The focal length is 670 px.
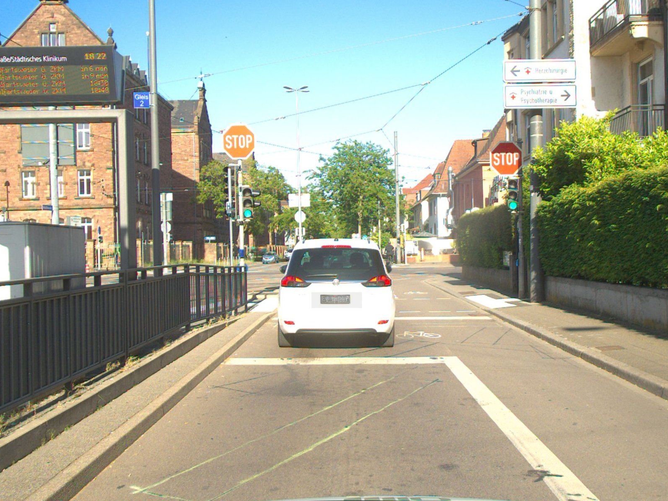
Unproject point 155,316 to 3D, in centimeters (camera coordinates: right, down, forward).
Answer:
(-215, 76, 822)

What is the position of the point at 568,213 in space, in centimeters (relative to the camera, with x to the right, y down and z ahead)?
(498, -76, 1413)

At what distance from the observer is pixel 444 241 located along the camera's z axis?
64371 millimetres

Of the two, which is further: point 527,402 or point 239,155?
point 239,155

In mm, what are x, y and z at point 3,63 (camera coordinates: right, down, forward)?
(-3674, -1981, 7653)

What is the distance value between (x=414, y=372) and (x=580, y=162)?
813 cm

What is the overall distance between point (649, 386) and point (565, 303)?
8.06 meters

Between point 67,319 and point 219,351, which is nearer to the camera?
point 67,319

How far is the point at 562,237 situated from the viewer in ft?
48.4

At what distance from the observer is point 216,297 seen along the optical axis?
12121 millimetres

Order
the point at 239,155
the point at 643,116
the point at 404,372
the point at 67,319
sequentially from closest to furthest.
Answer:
the point at 67,319, the point at 404,372, the point at 239,155, the point at 643,116

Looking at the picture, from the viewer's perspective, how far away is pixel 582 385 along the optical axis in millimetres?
7450

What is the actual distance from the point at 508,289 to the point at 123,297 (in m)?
15.4

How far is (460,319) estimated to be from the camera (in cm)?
1420

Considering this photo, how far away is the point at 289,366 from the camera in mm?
8811

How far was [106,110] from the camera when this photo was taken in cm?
783

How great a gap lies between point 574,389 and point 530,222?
1038 centimetres

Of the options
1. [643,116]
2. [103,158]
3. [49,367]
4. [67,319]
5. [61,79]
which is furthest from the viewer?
[103,158]

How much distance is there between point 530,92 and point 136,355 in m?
12.0

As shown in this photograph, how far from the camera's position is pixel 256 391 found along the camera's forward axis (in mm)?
7342

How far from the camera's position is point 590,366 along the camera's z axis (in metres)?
8.68

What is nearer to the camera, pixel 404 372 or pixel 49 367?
pixel 49 367

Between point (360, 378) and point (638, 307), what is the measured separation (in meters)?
5.95
